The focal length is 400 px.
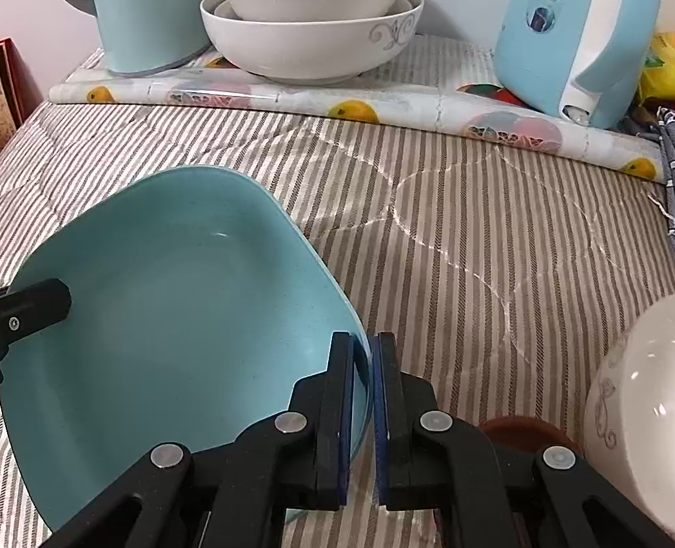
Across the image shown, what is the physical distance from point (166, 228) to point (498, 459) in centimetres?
15.8

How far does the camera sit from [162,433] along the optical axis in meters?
0.14

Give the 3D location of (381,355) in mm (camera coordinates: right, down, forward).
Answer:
(12, 22, 107)

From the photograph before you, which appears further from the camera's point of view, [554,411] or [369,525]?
[554,411]

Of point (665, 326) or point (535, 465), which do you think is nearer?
point (535, 465)

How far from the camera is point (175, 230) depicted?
170 millimetres

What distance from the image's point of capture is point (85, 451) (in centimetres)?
13.3

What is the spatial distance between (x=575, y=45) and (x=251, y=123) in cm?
26.7

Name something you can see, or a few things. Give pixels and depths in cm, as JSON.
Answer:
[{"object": "squarish teal plastic plate", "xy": [181, 313], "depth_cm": 16.5}]

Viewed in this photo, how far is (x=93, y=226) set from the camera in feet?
0.48

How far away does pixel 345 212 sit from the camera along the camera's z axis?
9.70 inches

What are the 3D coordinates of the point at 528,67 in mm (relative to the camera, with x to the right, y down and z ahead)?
(163, -176, 279)

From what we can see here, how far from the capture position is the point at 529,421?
0.15 metres

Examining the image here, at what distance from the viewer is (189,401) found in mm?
153

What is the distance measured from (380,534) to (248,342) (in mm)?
106

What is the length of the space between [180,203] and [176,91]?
18.9 centimetres

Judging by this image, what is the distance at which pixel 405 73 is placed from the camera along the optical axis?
0.33 meters
